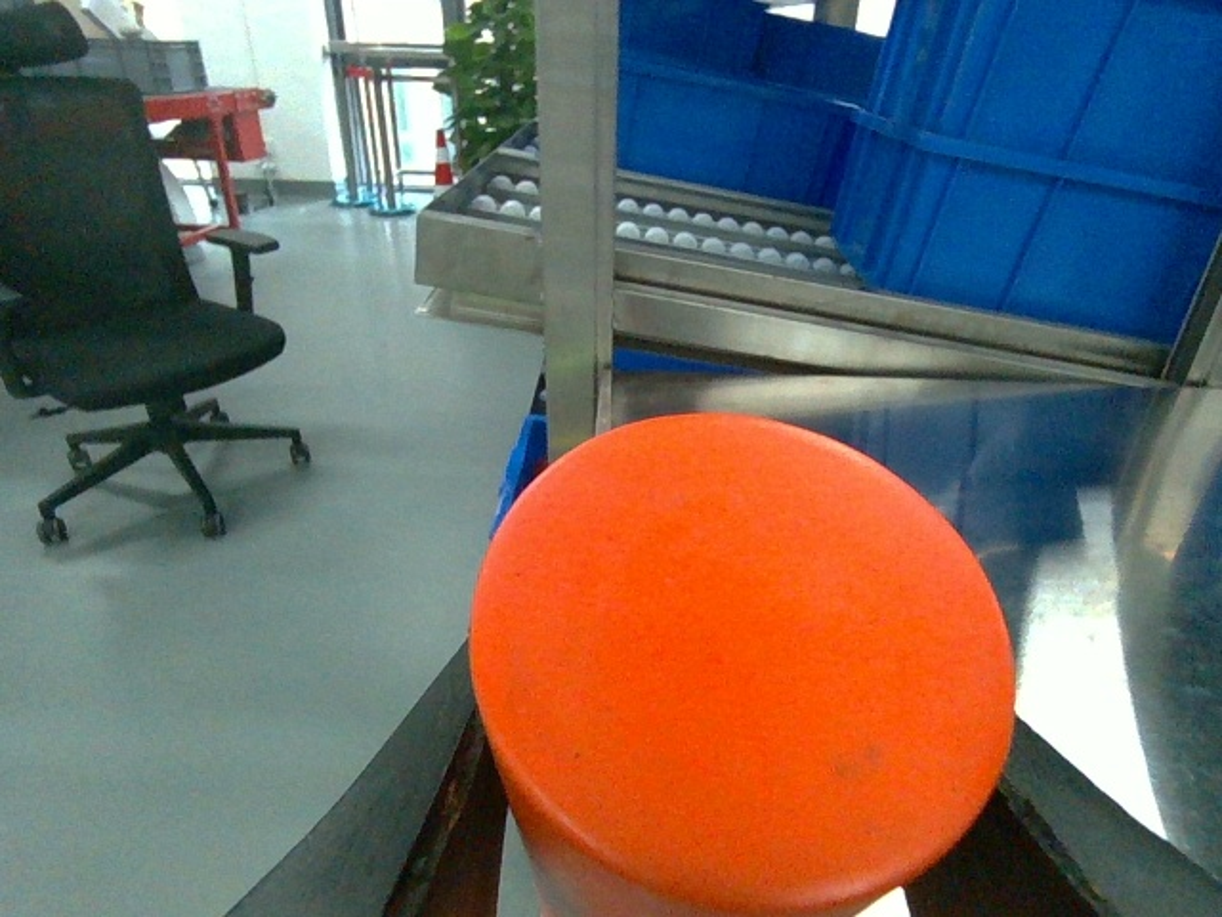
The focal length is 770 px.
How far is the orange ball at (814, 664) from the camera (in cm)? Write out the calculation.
Actual size ≈ 4.6 cm
Edge pixels: (472, 664), (1012, 664)
Size in pixels = 1012 - 472 = 540 px
Distance from the camera = focal length * actual size / size in pixels = 770 * 4.6 / 540 = 6.6 cm
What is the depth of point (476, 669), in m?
0.065
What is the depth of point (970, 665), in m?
0.063
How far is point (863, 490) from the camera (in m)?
0.069
